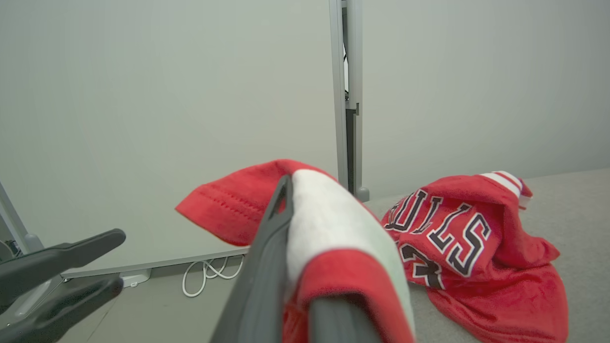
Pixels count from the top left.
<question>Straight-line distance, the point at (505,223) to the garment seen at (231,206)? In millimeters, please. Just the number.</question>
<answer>255</answer>
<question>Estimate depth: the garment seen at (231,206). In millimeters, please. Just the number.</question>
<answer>103</answer>
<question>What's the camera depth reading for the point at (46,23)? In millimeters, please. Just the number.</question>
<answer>505</answer>
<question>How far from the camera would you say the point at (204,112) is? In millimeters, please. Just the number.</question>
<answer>627</answer>
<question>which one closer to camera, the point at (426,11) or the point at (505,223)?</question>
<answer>point at (505,223)</answer>
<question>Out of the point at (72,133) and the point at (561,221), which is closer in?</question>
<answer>point at (561,221)</answer>
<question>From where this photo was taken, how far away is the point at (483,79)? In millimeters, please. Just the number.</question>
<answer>677</answer>
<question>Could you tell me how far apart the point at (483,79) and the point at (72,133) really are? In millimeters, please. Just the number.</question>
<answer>1125</answer>
